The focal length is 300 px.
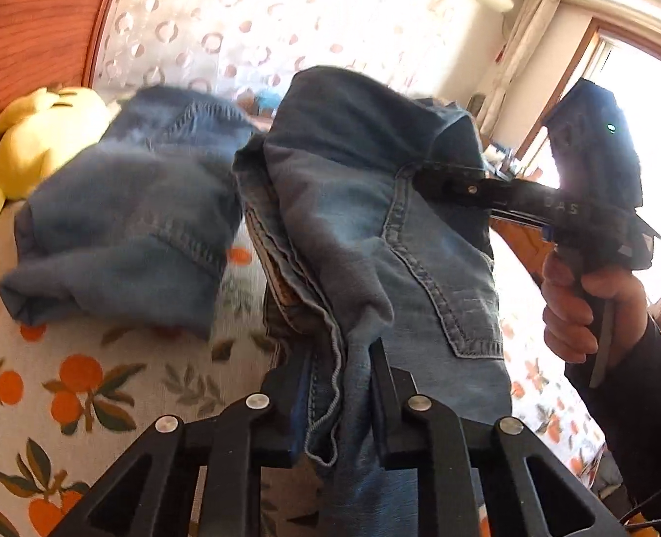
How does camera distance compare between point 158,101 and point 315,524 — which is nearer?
point 315,524

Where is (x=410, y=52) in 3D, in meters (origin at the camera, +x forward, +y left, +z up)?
(1.656, -0.546, 1.510)

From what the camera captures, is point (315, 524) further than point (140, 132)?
No

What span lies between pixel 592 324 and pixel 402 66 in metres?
2.186

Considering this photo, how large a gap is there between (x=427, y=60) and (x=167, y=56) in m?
1.751

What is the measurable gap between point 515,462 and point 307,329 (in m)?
0.085

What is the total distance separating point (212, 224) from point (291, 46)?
191.8 centimetres

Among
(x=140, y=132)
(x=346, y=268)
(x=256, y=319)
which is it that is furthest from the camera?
(x=140, y=132)

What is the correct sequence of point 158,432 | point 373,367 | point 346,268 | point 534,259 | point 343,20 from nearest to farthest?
point 158,432, point 373,367, point 346,268, point 534,259, point 343,20

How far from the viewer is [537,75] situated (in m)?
1.449

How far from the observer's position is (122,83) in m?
1.277

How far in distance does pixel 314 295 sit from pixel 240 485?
78mm

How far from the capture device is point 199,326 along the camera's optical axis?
156 mm

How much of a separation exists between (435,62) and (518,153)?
89.7cm

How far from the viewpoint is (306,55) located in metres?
1.574

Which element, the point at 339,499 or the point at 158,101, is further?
the point at 158,101

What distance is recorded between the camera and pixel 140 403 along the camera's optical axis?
0.120 m

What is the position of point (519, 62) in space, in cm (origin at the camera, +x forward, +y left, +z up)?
(148.1, -135.9, 150.6)

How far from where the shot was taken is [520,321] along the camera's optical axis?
34.1 cm

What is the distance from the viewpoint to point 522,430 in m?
0.057

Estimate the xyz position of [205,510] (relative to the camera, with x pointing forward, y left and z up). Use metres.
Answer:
(0.040, 0.024, -0.045)

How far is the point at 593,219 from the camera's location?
0.120m

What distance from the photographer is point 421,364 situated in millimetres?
117
